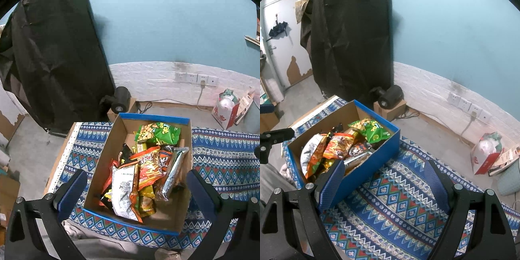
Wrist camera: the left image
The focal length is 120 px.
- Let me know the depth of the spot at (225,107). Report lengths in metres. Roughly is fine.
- 0.64 metres.
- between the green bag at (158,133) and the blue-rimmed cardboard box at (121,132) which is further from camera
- The blue-rimmed cardboard box.
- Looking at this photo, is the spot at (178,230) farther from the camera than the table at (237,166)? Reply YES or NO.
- NO.
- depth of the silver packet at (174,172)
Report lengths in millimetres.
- 264 millimetres.
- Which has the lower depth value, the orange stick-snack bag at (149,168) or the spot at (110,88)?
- The orange stick-snack bag at (149,168).
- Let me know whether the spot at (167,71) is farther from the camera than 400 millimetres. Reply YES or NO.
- YES.
